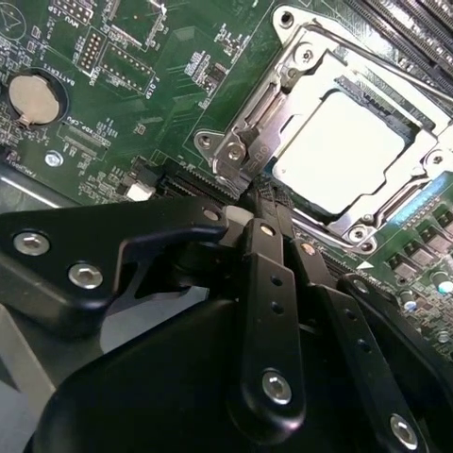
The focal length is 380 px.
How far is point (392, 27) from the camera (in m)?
0.13
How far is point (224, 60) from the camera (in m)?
0.14
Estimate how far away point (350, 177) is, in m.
0.16
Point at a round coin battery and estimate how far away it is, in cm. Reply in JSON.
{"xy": [35, 99], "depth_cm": 14.8}
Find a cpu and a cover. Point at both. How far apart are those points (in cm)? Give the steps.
Cpu: at (339, 152), depth ~ 15.1 cm
Cover: at (306, 66), depth ~ 13.5 cm
Offset across the image ~ 3.2 cm
Depth offset = 15.1 - 13.5 = 1.6 cm
Straight-line distance = sqrt(offset across the image**2 + depth offset**2) = sqrt(3.2**2 + 1.6**2) = 3.6 cm
